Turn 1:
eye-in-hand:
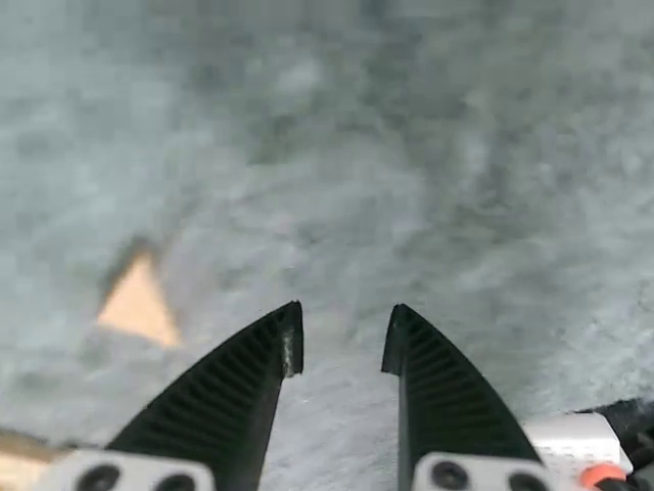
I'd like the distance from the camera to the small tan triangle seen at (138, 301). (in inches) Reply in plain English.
Roughly 7.0 inches from the viewpoint.
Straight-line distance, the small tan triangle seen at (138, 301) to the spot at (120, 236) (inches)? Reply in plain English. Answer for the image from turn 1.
About 1.2 inches, straight-line.
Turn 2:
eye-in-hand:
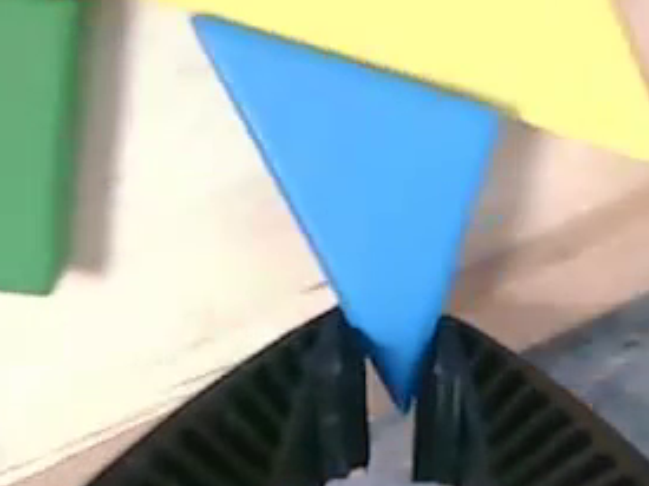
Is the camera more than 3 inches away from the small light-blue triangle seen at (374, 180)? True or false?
True.
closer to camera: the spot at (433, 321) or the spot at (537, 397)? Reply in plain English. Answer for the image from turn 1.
The spot at (433, 321) is nearer the lens.
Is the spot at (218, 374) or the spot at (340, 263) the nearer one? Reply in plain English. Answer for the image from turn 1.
The nearer one is the spot at (218, 374).
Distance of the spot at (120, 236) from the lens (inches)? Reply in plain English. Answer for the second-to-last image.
The camera is 6.3 inches from the spot at (120, 236).
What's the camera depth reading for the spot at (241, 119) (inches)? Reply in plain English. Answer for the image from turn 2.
Maybe 5.1 inches.
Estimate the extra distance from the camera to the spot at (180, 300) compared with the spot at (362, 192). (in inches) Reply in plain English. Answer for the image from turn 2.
About 0.8 inches further away.
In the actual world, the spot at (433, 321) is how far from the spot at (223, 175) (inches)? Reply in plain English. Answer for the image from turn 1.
Straight line: 4.1 inches.
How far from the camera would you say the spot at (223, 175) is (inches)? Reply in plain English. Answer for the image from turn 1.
Roughly 5.8 inches from the viewpoint.
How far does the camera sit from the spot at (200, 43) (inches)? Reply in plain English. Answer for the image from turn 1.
About 4.9 inches from the camera.
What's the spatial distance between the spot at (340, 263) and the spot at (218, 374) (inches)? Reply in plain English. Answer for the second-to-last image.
Around 3.1 inches, point to point.
